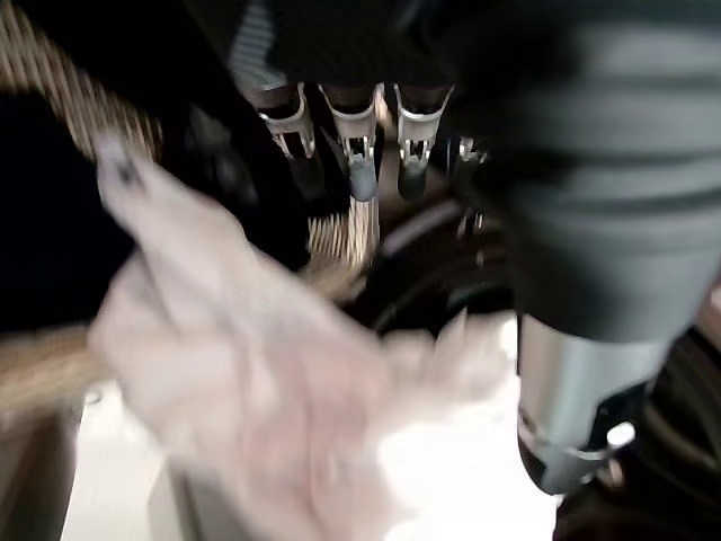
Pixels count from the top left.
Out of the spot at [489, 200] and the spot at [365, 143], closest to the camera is the spot at [489, 200].
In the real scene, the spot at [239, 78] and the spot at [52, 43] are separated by 0.20 m, point to point.
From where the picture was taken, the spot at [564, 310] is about 0.06 m away.
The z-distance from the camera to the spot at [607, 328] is 0.06 m.
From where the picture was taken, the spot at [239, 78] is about 0.08 m away.
